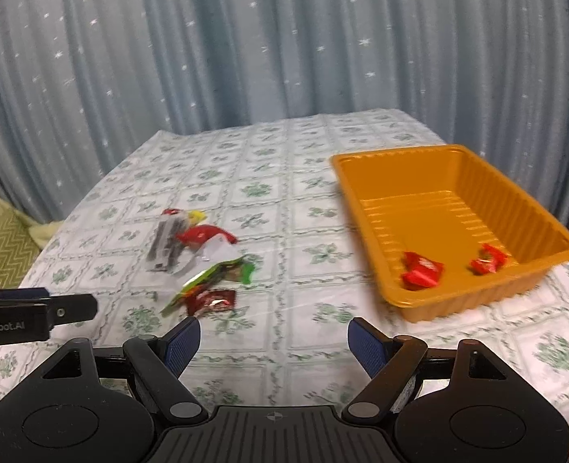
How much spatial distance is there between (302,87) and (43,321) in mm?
875

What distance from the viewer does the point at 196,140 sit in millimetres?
811

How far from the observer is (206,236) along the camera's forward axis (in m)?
0.342

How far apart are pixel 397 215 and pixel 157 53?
0.845m

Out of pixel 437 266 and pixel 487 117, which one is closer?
pixel 437 266

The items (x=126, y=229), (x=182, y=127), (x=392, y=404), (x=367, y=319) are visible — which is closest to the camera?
(x=392, y=404)

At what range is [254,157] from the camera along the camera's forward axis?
60.9cm

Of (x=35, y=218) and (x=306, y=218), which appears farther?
(x=35, y=218)

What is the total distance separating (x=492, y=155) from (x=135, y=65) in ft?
4.147

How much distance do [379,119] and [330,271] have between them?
572 millimetres

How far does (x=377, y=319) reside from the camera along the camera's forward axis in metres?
0.251

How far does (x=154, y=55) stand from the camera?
2.499ft

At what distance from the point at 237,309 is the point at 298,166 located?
321 millimetres

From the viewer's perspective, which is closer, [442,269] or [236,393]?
[236,393]

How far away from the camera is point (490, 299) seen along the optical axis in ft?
0.736

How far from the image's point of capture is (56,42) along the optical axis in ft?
2.158

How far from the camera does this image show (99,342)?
0.875ft

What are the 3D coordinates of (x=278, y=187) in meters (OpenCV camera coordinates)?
(-0.010, -0.070, 0.484)

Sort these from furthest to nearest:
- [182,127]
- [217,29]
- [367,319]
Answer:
1. [182,127]
2. [217,29]
3. [367,319]

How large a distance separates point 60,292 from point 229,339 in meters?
0.283

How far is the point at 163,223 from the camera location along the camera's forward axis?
1.276 feet

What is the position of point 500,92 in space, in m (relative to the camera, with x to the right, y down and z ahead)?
(0.762, -0.501, 0.788)

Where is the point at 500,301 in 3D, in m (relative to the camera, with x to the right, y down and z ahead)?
(0.209, 0.063, 0.232)
